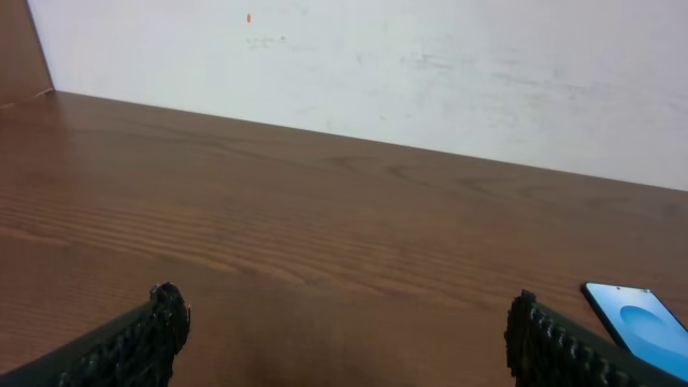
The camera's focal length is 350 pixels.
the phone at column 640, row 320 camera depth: 32.8 cm
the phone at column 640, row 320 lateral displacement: right: 27.9 cm
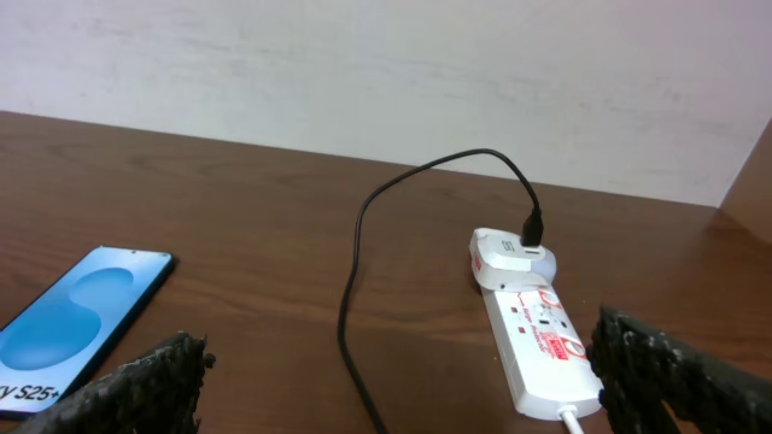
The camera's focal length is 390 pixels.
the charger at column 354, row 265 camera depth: 38.7 cm
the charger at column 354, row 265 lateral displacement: left: 3.0 cm
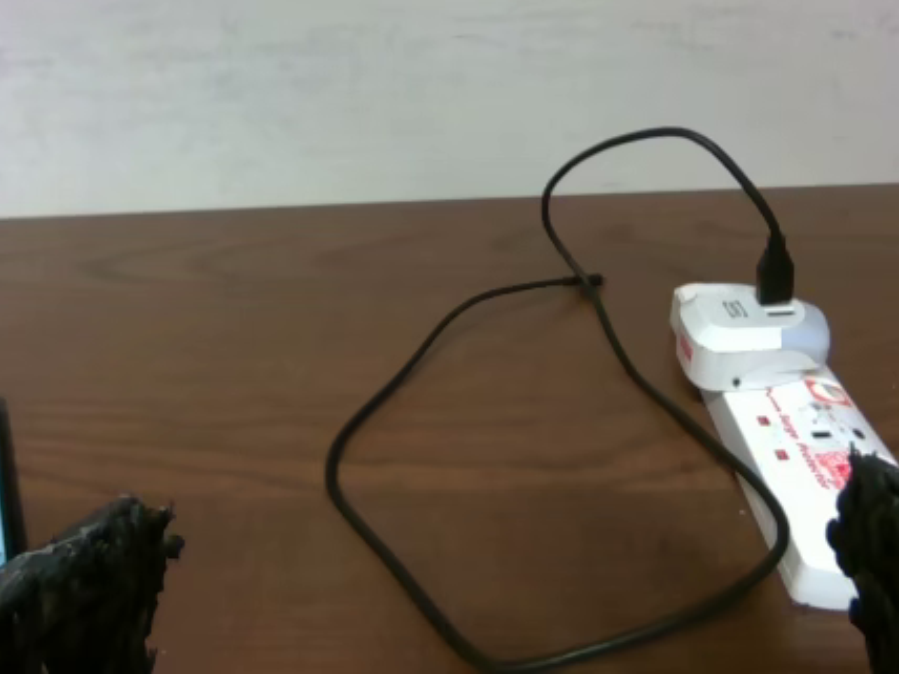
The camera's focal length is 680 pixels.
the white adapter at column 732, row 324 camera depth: 32.8 cm
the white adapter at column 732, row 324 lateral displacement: right: 12.4 cm
